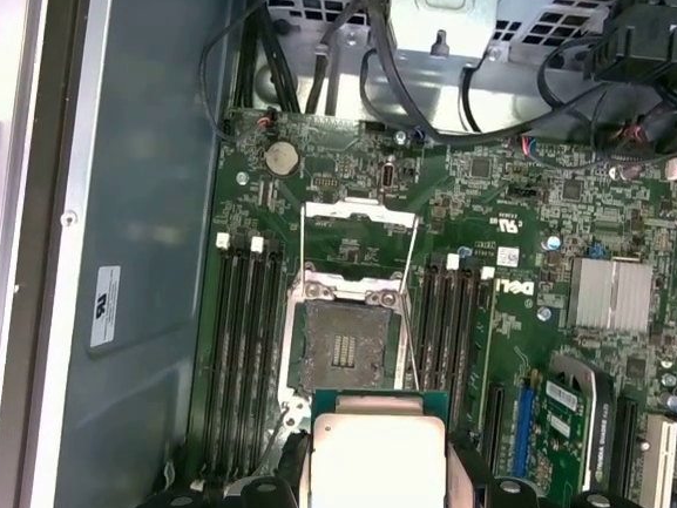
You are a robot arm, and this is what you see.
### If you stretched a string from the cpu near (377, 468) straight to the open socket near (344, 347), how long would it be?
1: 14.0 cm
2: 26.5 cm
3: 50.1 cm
1

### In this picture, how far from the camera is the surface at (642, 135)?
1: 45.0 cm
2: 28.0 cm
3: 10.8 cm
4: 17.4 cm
2

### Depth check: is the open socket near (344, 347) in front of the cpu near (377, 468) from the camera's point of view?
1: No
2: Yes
1

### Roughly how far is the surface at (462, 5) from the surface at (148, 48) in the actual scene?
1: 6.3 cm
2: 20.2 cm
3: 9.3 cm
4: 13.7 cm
4

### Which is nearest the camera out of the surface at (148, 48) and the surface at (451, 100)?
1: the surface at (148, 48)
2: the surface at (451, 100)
1

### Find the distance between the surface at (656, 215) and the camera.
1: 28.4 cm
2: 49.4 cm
1

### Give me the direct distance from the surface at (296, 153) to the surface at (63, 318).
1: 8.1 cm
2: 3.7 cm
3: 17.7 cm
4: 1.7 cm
3

